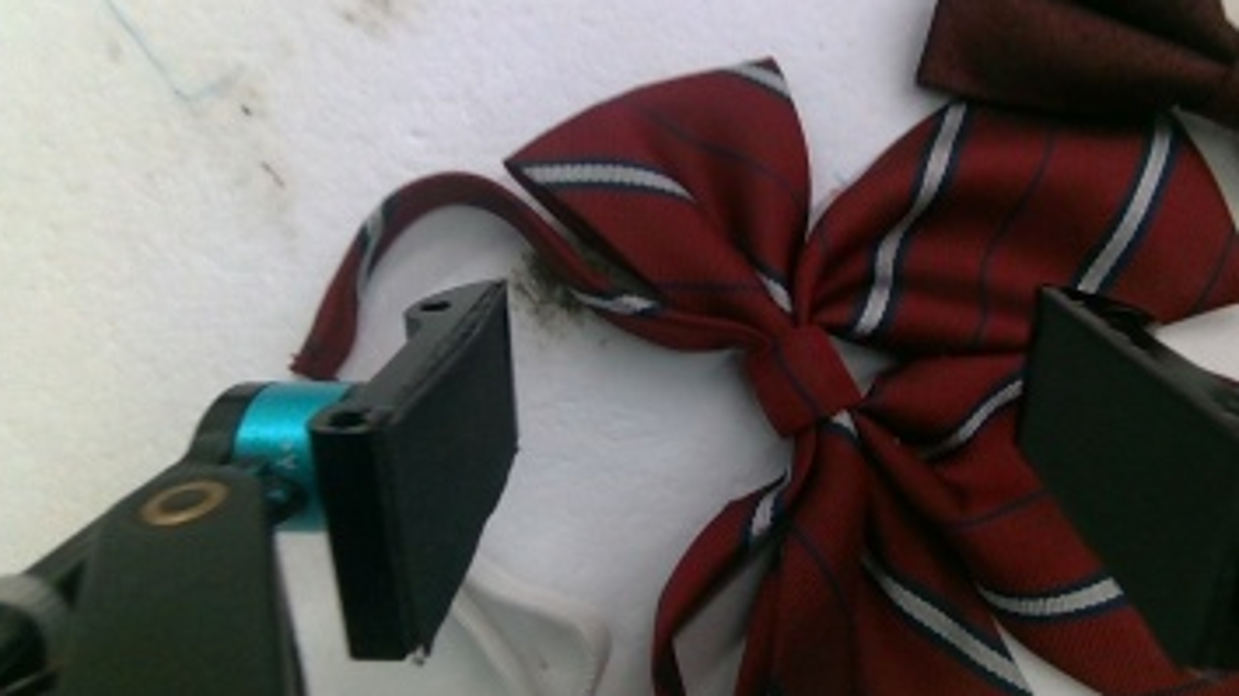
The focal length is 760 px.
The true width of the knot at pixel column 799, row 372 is 0.015 meters.
